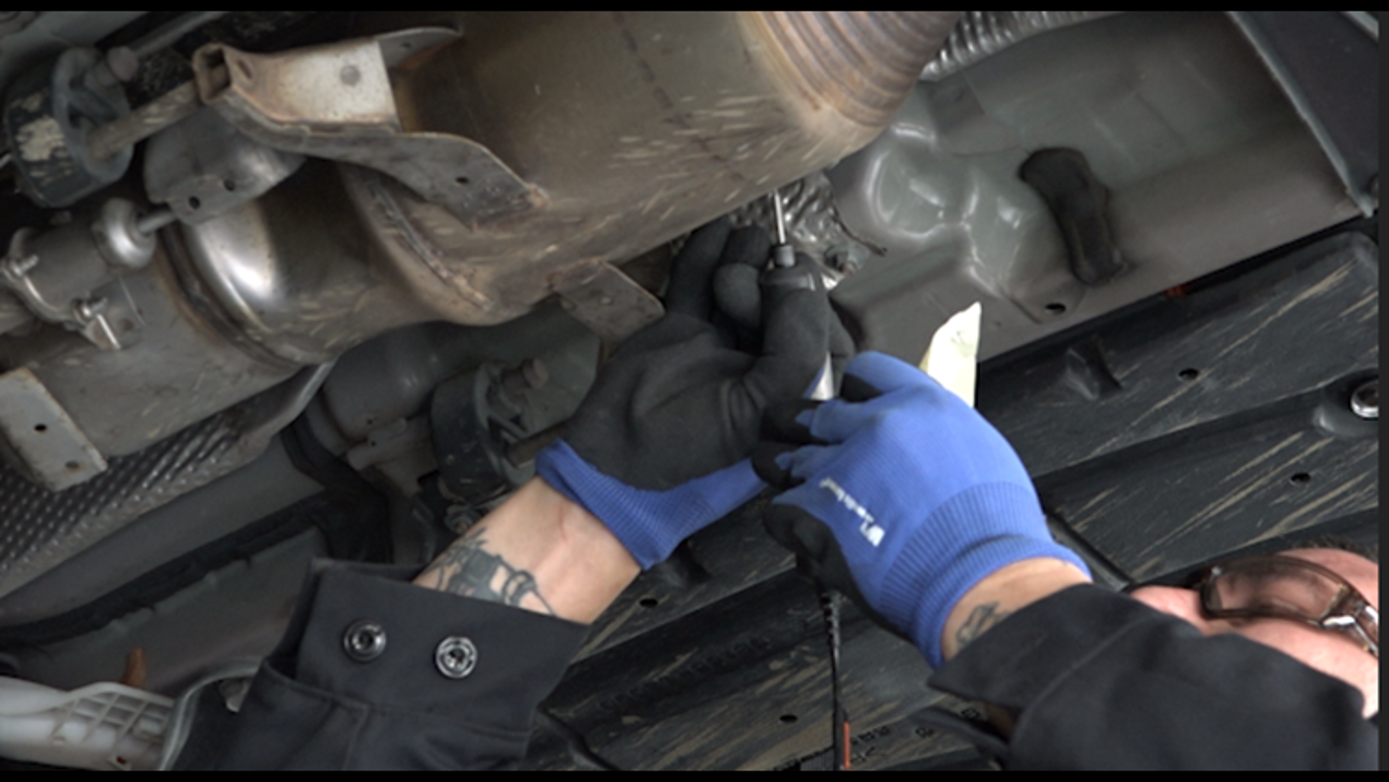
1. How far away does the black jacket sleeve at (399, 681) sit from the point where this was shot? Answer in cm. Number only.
112.6
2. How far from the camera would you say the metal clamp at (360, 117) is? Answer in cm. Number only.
104.7
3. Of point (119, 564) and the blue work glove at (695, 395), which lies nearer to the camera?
blue work glove at (695, 395)
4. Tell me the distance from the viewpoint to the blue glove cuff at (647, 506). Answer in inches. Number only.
46.8
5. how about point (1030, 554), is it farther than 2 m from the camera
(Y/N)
N.
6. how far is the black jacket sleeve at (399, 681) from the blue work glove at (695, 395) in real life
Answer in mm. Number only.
212
